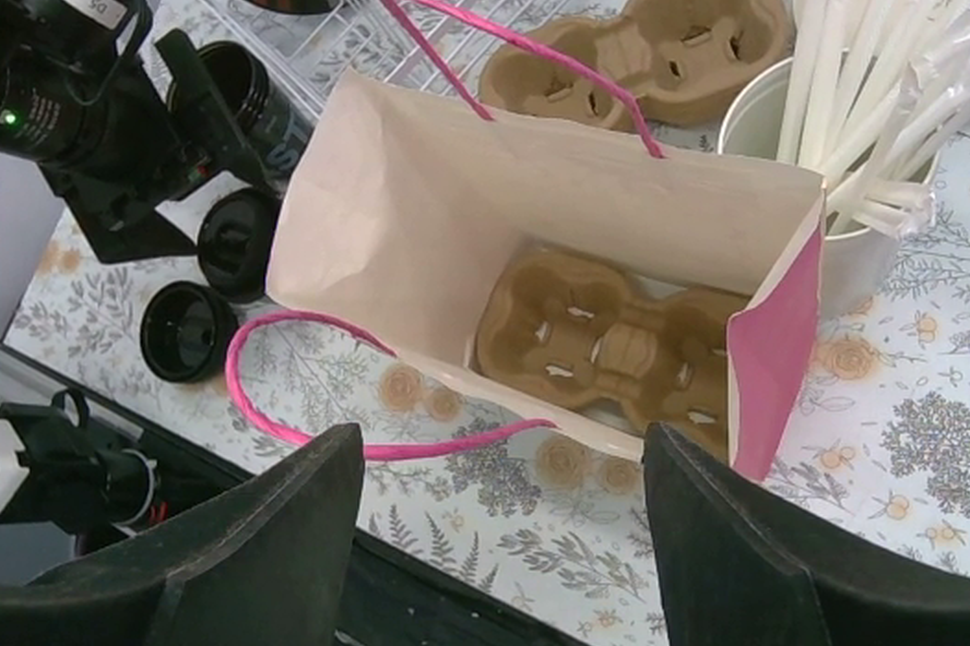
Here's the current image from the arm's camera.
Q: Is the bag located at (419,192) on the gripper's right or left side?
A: Left
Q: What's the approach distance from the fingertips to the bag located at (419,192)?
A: Approx. 23.0 cm
